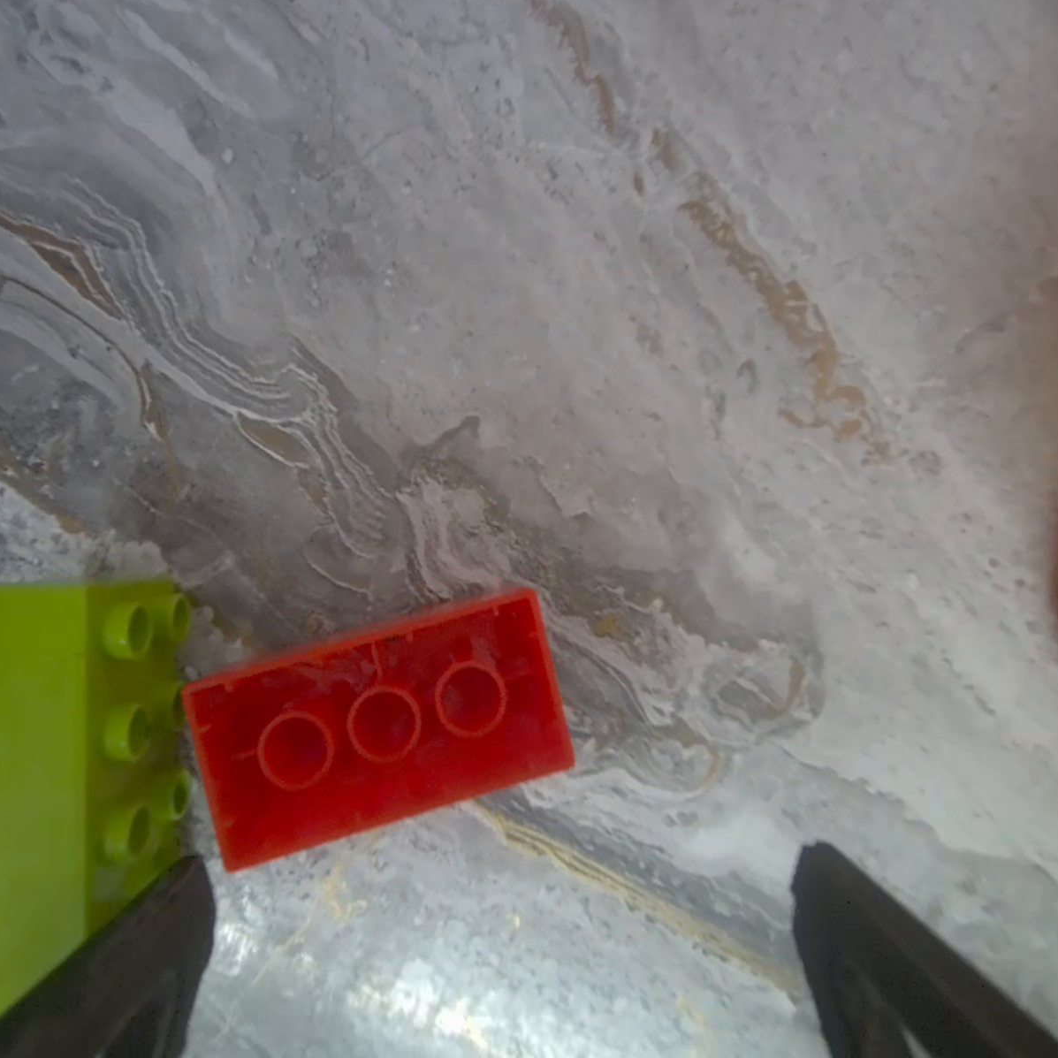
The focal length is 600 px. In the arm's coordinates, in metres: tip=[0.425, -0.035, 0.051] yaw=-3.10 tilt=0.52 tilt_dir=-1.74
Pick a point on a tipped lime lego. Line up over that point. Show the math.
Tipped lime lego: pixel (37, 787)
Going straight down, the gripper lands at: (487, 792)
Error right in the image ≈ -0.071 m
Error up in the image ≈ 0.015 m
Image right, in the arm's axes = (cos(yaw), sin(yaw)) = (cos(-3.10), sin(-3.10)) = (-0.999, -0.042)
Image up, in the arm's axes = (-sin(yaw), cos(yaw)) = (0.042, -0.999)
Move = error right * image right + error up * image up = -0.071 * (-0.999, -0.042) + 0.015 * (0.042, -0.999) = (0.072, -0.012) m
New position = tip + move = (0.425, -0.035) + (0.072, -0.012) = (0.497, -0.047) m
Distance to move = sqrt(0.072^2 + (-0.012)^2) = 0.073 m
Lined up already (within 0.02 m)? 0.073 >= 0.02, so no
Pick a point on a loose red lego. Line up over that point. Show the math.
Loose red lego: pixel (377, 732)
Going straight down, the gripper lands at: (487, 792)
Error right in the image ≈ -0.021 m
Error up in the image ≈ 0.018 m
Image right, in the arm's axes = (cos(yaw), sin(yaw)) = (cos(-3.10), sin(-3.10)) = (-0.999, -0.042)
Image up, in the arm's axes = (-sin(yaw), cos(yaw)) = (0.042, -0.999)
Move = error right * image right + error up * image up = -0.021 * (-0.999, -0.042) + 0.018 * (0.042, -0.999) = (0.022, -0.017) m
New position = tip + move = (0.425, -0.035) + (0.022, -0.017) = (0.447, -0.052) m
Distance to move = sqrt(0.022^2 + (-0.017)^2) = 0.028 m
Lined up already (within 0.02 m)? 0.028 >= 0.02, so no
